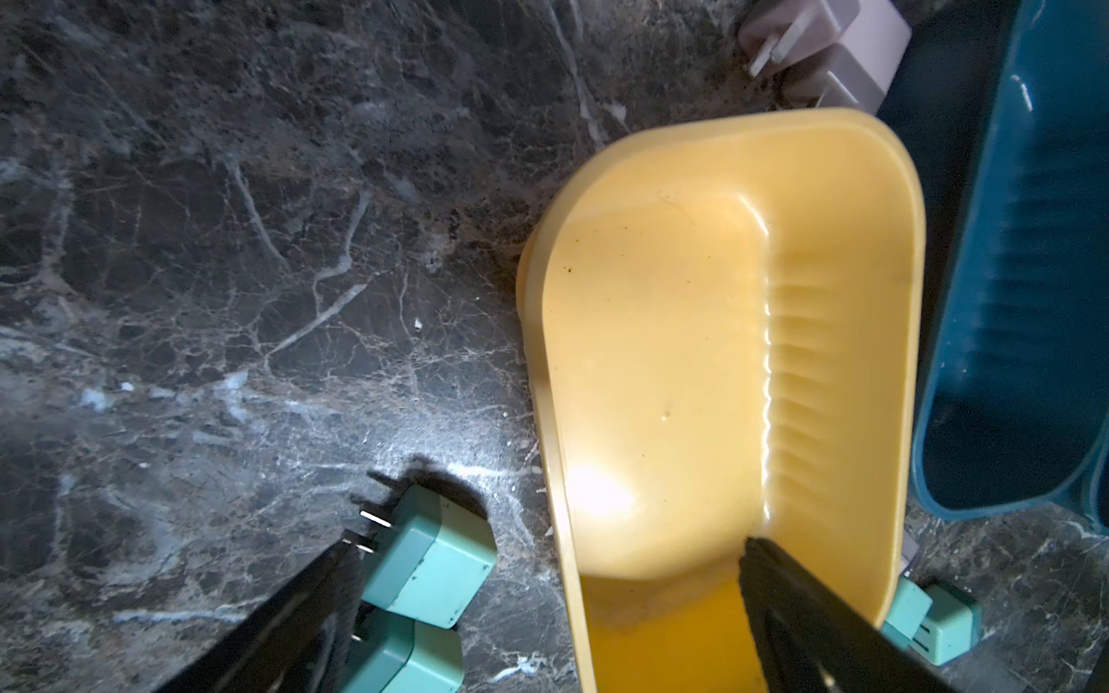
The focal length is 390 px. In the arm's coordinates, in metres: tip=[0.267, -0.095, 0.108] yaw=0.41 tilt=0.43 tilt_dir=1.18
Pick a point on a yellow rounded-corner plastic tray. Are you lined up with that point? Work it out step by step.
Yellow rounded-corner plastic tray: pixel (718, 282)
Going straight down, the gripper lands at: (484, 417)
Error right in the picture ≈ 0.122 m
Error up in the picture ≈ 0.057 m
Picture right, in the arm's axes = (cos(yaw), sin(yaw)) = (cos(0.41), sin(0.41)) = (0.917, 0.399)
Picture up, in the arm's axes = (-sin(yaw), cos(yaw)) = (-0.399, 0.917)
Move = error right × picture right + error up × picture up = 0.122 × (0.917, 0.399) + 0.057 × (-0.399, 0.917) = (0.089, 0.101) m
New position = tip + move = (0.267, -0.095) + (0.089, 0.101) = (0.356, 0.006) m
Distance to move = √(0.089² + 0.101²) = 0.135 m
Lined up (within 0.02 m)? 0.135 ≥ 0.02, so no
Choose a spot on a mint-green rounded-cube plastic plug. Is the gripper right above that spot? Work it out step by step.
Mint-green rounded-cube plastic plug: pixel (433, 561)
Going straight down, the gripper lands at: (484, 417)
Error right in the picture ≈ -0.026 m
Error up in the picture ≈ -0.048 m
Picture right, in the arm's axes = (cos(yaw), sin(yaw)) = (cos(0.41), sin(0.41)) = (0.917, 0.399)
Picture up, in the arm's axes = (-sin(yaw), cos(yaw)) = (-0.399, 0.917)
Move = error right × picture right + error up × picture up = -0.026 × (0.917, 0.399) + (-0.048) × (-0.399, 0.917) = (-0.005, -0.054) m
New position = tip + move = (0.267, -0.095) + (-0.005, -0.054) = (0.262, -0.149) m
Distance to move = √((-0.005)² + (-0.054)²) = 0.054 m
Lined up (within 0.02 m)? 0.054 ≥ 0.02, so no
